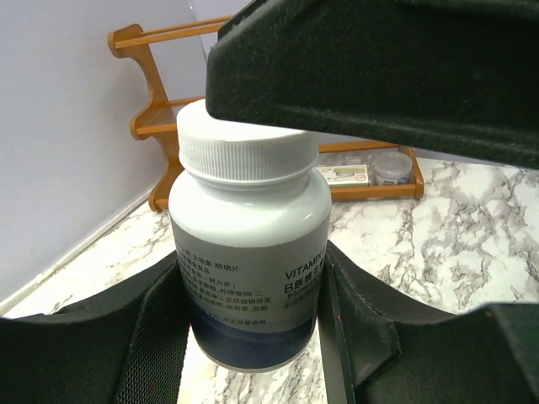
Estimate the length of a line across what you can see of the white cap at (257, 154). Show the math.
Physical size ≈ 3.5 cm
Opposite edges: (177, 131), (309, 170)
Size in the image = √((309 - 177)² + (170 - 131)²) = 138 px
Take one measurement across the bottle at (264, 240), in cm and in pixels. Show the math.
Physical size ≈ 4.5 cm
Opposite edges: (173, 231), (325, 246)
Size in the image = √((325 - 173)² + (246 - 231)²) = 153 px
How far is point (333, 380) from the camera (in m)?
0.10
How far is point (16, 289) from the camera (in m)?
0.54
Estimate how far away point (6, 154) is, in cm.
49.5
